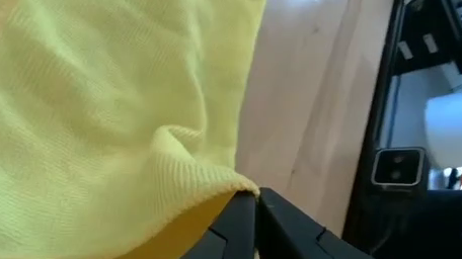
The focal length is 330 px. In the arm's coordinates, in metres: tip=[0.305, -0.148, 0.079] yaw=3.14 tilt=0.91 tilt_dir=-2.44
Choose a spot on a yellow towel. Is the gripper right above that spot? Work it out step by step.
Yellow towel: pixel (220, 178)
Where the gripper would land: (131, 208)
Error right in the picture ~ -0.011 m (measured in the arm's xy plane; from this camera angle, the point appears right of the landing spot)
Error up in the picture ~ 0.009 m
Picture right, in the arm's axes = (cos(yaw), sin(yaw)) = (cos(3.14), sin(3.14)) = (-1.000, 0.002)
Picture up, in the arm's axes = (-sin(yaw), cos(yaw)) = (-0.002, -1.000)
Move = error right * picture right + error up * picture up = -0.011 * (-1.000, 0.002) + 0.009 * (-0.002, -1.000) = (0.011, -0.009) m
Target = tip + move = (0.305, -0.148) + (0.011, -0.009) = (0.316, -0.157) m
Distance to move = sqrt(0.011**2 + (-0.009)**2) = 0.014 m
Lined up (within 0.02 m)? 0.014 < 0.02, so yes
